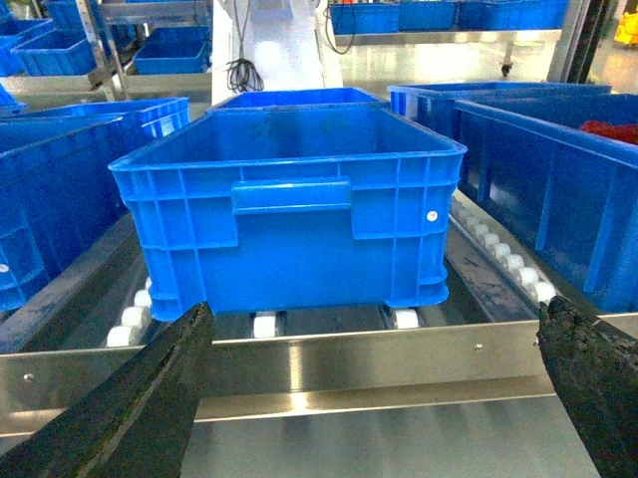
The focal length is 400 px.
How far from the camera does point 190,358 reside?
0.09m

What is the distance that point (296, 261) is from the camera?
38.6 cm

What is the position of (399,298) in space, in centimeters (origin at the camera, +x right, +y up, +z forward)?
(7.7, -5.3, 41.1)

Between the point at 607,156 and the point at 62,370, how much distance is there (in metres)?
0.53

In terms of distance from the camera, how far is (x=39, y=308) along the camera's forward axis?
40.8 centimetres

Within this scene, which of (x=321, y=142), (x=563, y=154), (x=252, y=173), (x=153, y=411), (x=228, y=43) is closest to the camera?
(x=153, y=411)

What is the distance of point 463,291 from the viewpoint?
42.2cm

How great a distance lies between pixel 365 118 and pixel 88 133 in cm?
46.0

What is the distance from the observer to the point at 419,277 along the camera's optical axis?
397mm

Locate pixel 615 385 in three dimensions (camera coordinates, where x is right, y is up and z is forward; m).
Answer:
(0.055, -0.026, 0.074)

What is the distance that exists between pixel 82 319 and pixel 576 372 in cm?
49.4

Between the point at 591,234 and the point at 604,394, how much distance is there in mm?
409

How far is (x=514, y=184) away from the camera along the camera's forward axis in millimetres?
579

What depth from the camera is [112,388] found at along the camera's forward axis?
71mm

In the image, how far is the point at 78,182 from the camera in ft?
1.84

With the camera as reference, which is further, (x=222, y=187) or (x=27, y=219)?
(x=27, y=219)

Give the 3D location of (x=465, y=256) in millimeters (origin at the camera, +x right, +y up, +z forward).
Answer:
(169, -11, 479)

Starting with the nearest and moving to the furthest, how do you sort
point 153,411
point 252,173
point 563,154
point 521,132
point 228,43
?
point 153,411, point 252,173, point 563,154, point 521,132, point 228,43

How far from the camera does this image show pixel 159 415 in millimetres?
75

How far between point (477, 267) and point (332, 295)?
0.17m

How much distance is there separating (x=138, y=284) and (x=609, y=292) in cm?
56.7

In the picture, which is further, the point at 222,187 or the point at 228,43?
the point at 228,43

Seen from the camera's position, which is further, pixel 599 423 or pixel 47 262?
pixel 47 262
